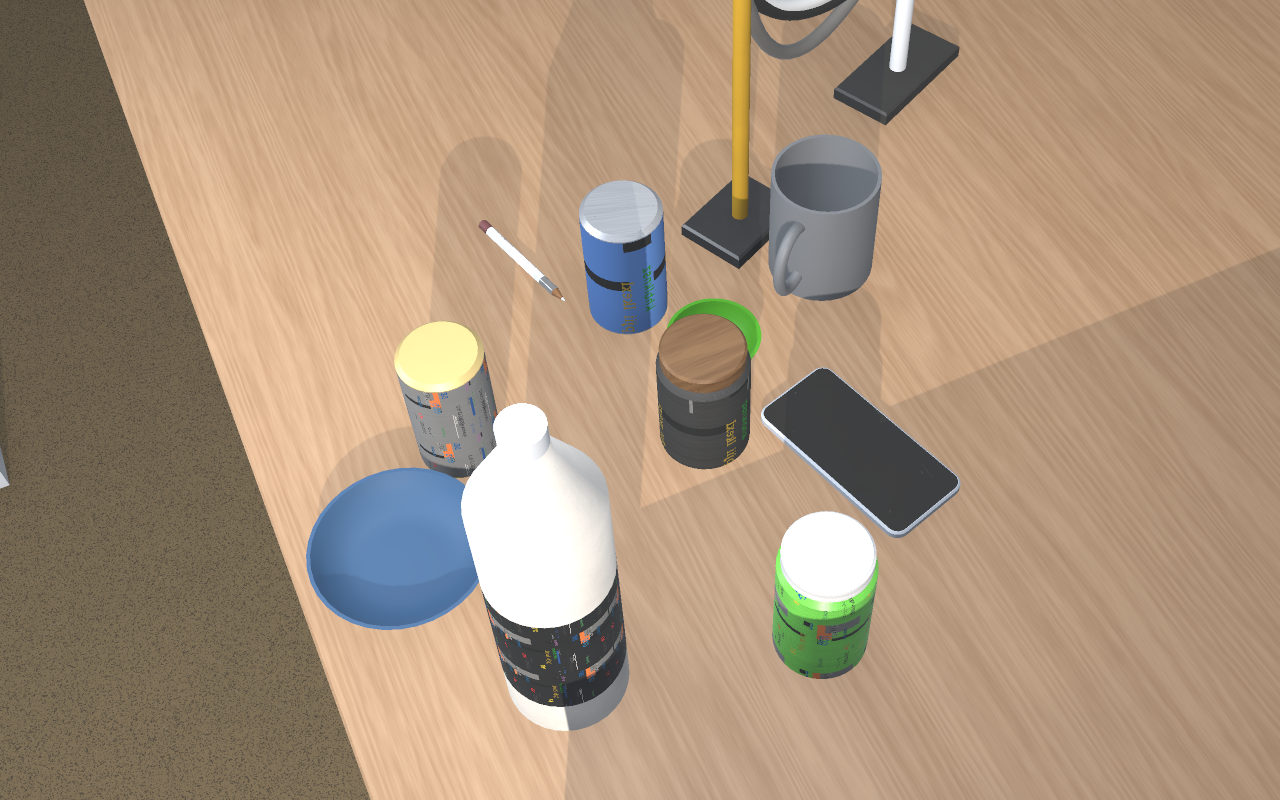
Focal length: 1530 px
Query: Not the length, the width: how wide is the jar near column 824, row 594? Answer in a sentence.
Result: My estimate is 6.5 centimeters.
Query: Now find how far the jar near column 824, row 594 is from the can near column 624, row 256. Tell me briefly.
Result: About 34.0 centimeters, straight-line.
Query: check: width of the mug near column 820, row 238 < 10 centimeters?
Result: yep
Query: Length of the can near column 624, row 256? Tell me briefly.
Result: 13.0 centimeters, roughly.
